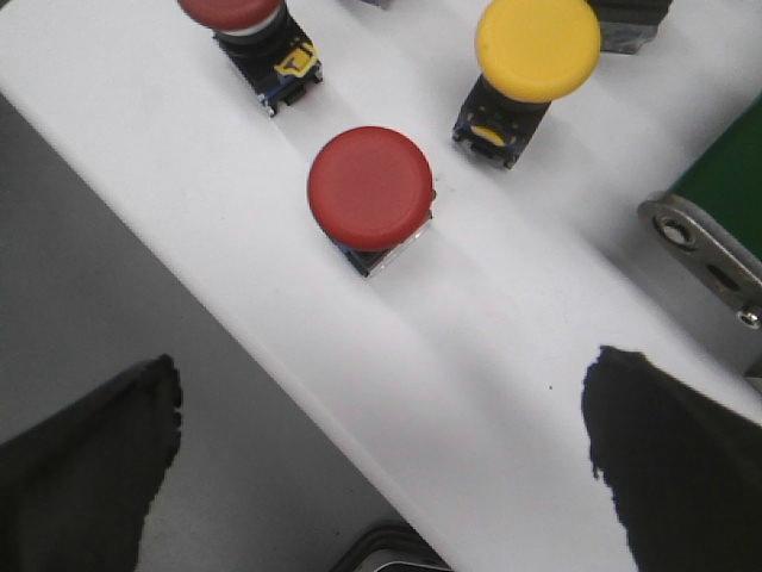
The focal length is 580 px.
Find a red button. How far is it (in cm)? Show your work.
Position in the image: (372, 179)
Opposite edges: (343, 133), (398, 243)
Span in pixels = √((398 − 343)² + (243 − 133)²) = 123 px
True span ≈ 3.8 cm
Distance = focal length × true span / span in pixels = 580 × 3.8 / 123 = 17.9 cm
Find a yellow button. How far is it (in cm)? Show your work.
Position in the image: (538, 47)
Opposite edges: (476, 51), (599, 51)
Span in pixels = 599 − 476 = 123 px
True span ≈ 3.7 cm
Distance = focal length × true span / span in pixels = 580 × 3.7 / 123 = 17.4 cm
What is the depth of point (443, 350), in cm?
23.8
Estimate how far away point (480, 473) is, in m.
0.230
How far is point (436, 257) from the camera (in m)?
0.244
